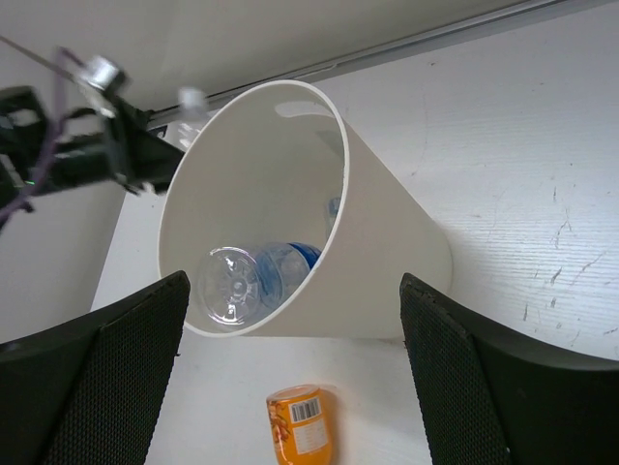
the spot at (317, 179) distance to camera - 40 cm.
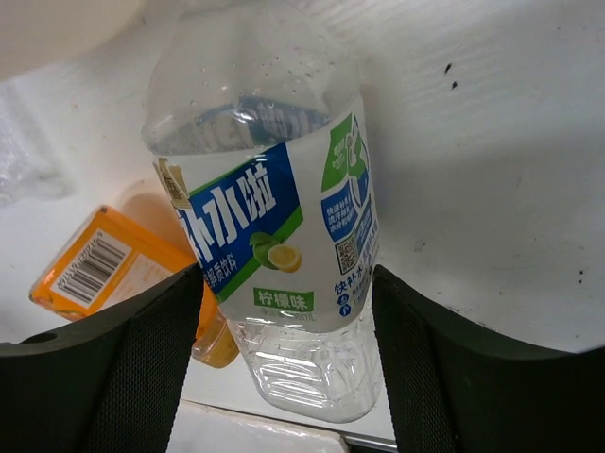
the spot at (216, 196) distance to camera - 11 cm.
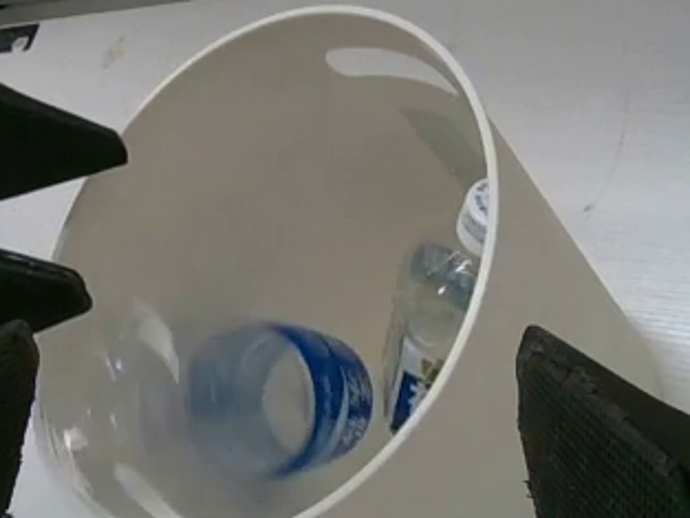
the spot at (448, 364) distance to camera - 23 cm.
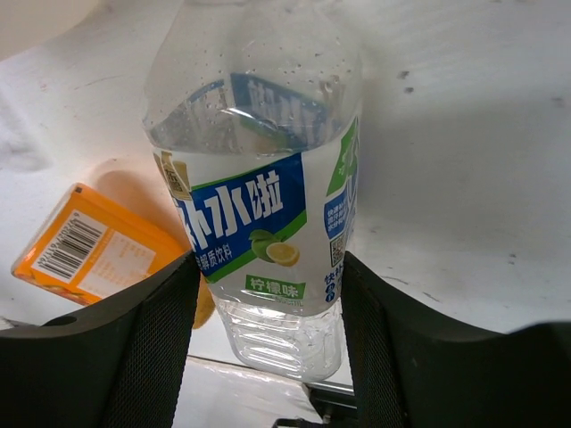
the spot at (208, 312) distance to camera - 25 cm.
